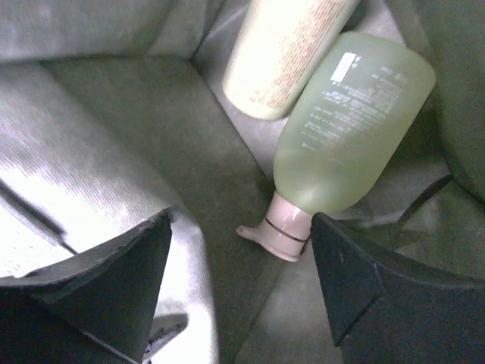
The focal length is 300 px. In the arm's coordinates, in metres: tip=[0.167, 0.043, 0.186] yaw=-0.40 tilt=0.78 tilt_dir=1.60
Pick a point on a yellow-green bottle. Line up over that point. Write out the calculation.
Yellow-green bottle: pixel (353, 120)
Going straight down, the gripper lands at: (288, 184)
Gap right in the picture ≈ 0.047 m
Gap up in the picture ≈ 0.051 m
Picture right, in the arm's axes = (cos(yaw), sin(yaw)) = (cos(-0.40), sin(-0.40)) = (0.921, -0.389)
Picture up, in the arm's axes = (-sin(yaw), cos(yaw)) = (0.389, 0.921)
Move = gap right * picture right + gap up * picture up = 0.047 * (0.921, -0.389) + 0.051 * (0.389, 0.921) = (0.063, 0.029) m
Target = tip + move = (0.167, 0.043) + (0.063, 0.029) = (0.230, 0.072) m
Length of the move = sqrt(0.063^2 + 0.029^2) = 0.069 m
Already lined up (within 0.02 m)? 0.069 >= 0.02, so no
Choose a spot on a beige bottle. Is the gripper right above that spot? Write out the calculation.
Beige bottle: pixel (288, 53)
Going straight down, the gripper lands at: (288, 184)
Gap right in the picture ≈ -0.001 m
Gap up in the picture ≈ 0.100 m
Picture right, in the arm's axes = (cos(yaw), sin(yaw)) = (cos(-0.40), sin(-0.40)) = (0.921, -0.389)
Picture up, in the arm's axes = (-sin(yaw), cos(yaw)) = (0.389, 0.921)
Move = gap right * picture right + gap up * picture up = -0.001 * (0.921, -0.389) + 0.100 * (0.389, 0.921) = (0.038, 0.092) m
Target = tip + move = (0.167, 0.043) + (0.038, 0.092) = (0.205, 0.135) m
Length of the move = sqrt(0.038^2 + 0.092^2) = 0.100 m
Lined up (within 0.02 m)? 0.100 >= 0.02, so no
